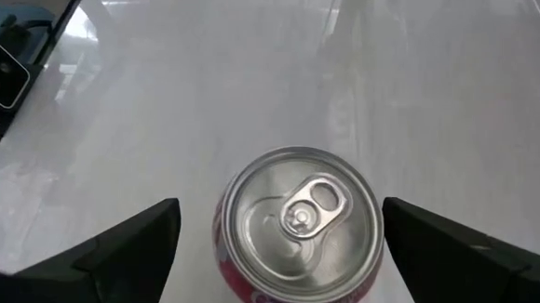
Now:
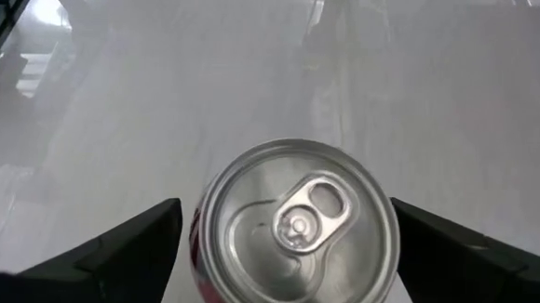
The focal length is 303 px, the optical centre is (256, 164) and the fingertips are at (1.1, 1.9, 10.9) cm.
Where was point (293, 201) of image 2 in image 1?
[297, 197]
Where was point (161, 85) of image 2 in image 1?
[180, 93]
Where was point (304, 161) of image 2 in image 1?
[308, 165]
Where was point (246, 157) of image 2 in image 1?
[259, 161]
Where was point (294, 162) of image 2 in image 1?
[299, 165]
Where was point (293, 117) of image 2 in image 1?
[309, 122]
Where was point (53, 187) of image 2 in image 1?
[77, 189]
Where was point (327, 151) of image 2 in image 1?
[327, 157]
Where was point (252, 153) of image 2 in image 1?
[264, 158]
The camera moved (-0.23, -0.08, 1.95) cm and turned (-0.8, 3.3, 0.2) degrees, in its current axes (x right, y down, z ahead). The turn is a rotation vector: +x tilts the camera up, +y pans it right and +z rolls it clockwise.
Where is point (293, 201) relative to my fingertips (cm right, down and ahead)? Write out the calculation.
Same point in image 1: (297, 197)
Lens distortion: small
Corrected for the turn = (297, 197) rotated by (0.8, -3.3, -0.2) degrees = (279, 192)
Shift in x = 279 − 293 = -14 px
Pixels from centre = 279 − 256 = 23 px
Depth = (focal length × move right − pixels from centre × move ahead) / shift = (303 × (-0.23) − 23 × 1.95) / (-14) = (-69.69 − 44.85) / (-14) = -114.54 / (-14) = 8.2 cm
Right of the camera = (x − centre x) × depth / focal length = (293 − 256) × 8.2 / 303 = 1.0 cm
Down from the camera = (y − centre y) × depth / focal length = (201 − 164) × 8.2 / 303 = 1.0 cm
Offset = (right, down, depth) − fingertips = (1.0, 1.0, 8.2) − (1.1, 1.9, 10.9) = (-0.1, -0.9, -2.7) cm
Is that point where the fingertips would close? maybe
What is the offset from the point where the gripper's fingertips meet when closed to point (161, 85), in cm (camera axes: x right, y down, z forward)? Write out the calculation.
Same point in image 1: (180, 93)
Lens distortion: small
Corrected for the turn = (180, 93) rotated by (0.8, -3.3, -0.2) degrees = (161, 88)
Shift in y = 88 − 85 = 3 px, too small to triangulate
Depth by eye ≈ 25.7 cm
Right of the camera = (x − centre x) × depth / focal length = (161 − 256) × 25.7 / 303 = -8.1 cm
Down from the camera = (y − centre y) × depth / focal length = (85 − 164) × 25.7 / 303 = -6.7 cm
Offset = (right, down, depth) − fingertips = (-8.1, -6.7, 25.7) − (1.1, 1.9, 10.9) = (-9.2, -8.6, 14.8) cm
Is that point where the fingertips would close? no
